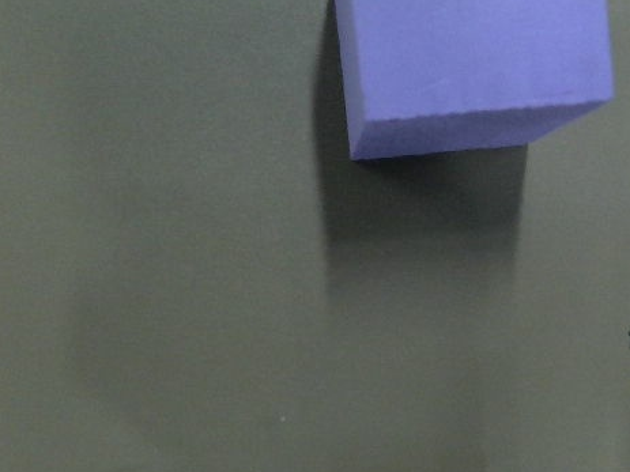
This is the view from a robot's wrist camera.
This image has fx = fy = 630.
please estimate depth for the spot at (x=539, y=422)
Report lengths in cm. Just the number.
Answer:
20.4
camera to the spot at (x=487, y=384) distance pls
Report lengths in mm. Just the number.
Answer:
204
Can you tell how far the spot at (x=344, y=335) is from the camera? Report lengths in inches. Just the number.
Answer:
8.1
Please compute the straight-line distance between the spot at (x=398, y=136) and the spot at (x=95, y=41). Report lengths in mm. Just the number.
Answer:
105
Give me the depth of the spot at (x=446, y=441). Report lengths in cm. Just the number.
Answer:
20.4
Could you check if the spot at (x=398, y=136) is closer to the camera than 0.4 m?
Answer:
Yes
